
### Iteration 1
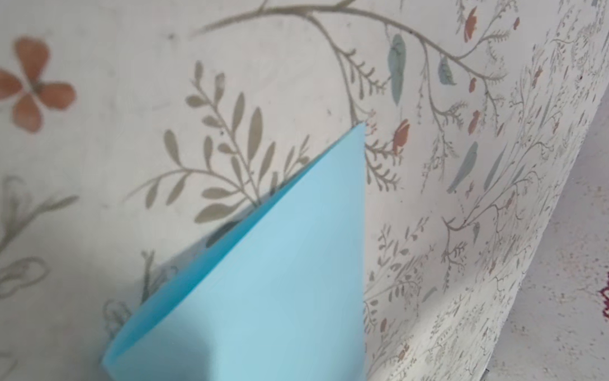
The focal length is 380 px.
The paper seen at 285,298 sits 12.0 centimeters from the camera.
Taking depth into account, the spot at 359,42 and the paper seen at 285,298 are 7.4 centimeters apart.
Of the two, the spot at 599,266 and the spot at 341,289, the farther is the spot at 599,266.

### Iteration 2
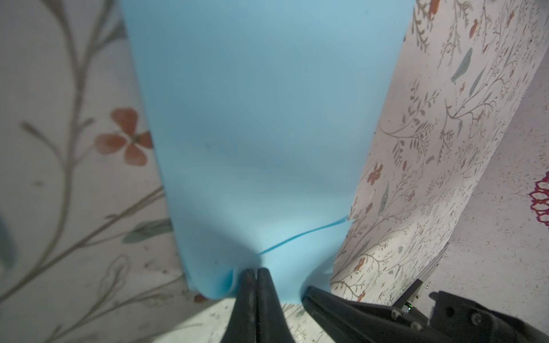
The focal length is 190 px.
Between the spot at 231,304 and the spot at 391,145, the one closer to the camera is the spot at 231,304.
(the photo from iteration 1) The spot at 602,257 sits 64.6 centimeters from the camera.

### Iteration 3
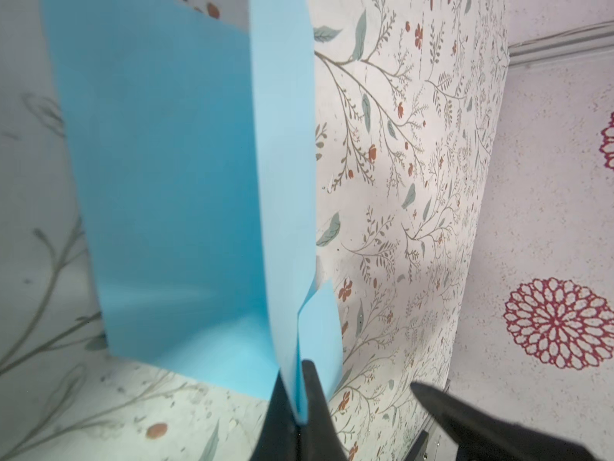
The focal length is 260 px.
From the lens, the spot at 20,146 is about 5.9 centimeters away.
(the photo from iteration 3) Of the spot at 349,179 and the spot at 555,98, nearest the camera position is the spot at 349,179.
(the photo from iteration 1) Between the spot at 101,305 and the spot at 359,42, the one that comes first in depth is the spot at 101,305.

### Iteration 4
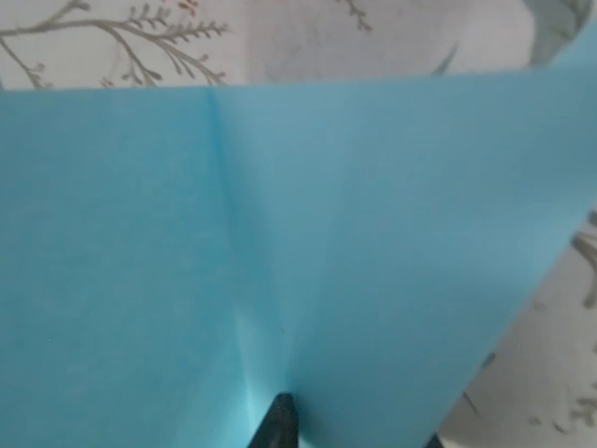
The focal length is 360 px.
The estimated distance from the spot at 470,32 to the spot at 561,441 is 8.7 centimeters.
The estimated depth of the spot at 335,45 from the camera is 8.1 centimeters.
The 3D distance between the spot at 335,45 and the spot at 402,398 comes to 7.6 centimeters.
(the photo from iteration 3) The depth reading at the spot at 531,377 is 58.2 centimeters.
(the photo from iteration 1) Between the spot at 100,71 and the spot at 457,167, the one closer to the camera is the spot at 100,71.
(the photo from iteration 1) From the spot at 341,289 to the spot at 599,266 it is 63.0 centimeters.
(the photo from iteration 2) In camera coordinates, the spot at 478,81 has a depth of 19.4 centimeters.
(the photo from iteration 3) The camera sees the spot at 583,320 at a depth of 53.7 centimeters.
